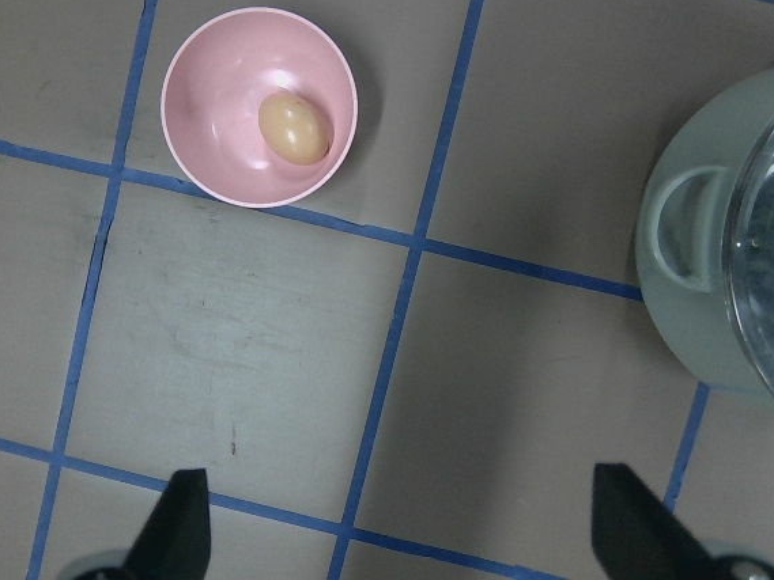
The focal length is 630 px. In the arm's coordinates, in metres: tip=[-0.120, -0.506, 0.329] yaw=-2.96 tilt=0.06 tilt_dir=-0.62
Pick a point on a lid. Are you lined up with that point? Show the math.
Lid: pixel (752, 223)
Spot straight below the gripper: (381, 304)
Offset right in the picture ≈ 0.213 m
Offset up in the picture ≈ 0.062 m
Picture right, in the arm's axes = (cos(yaw), sin(yaw)) = (cos(-2.96), sin(-2.96)) = (-0.984, -0.181)
Picture up, in the arm's axes = (-sin(yaw), cos(yaw)) = (0.181, -0.984)
Move = offset right × picture right + offset up × picture up = 0.213 × (-0.984, -0.181) + 0.062 × (0.181, -0.984) = (-0.198, -0.100) m
New position = tip + move = (-0.120, -0.506) + (-0.198, -0.100) = (-0.318, -0.606) m
Distance to move = √((-0.198)² + (-0.100)²) = 0.222 m
Lined up (within 0.02 m)? 0.222 ≥ 0.02, so no
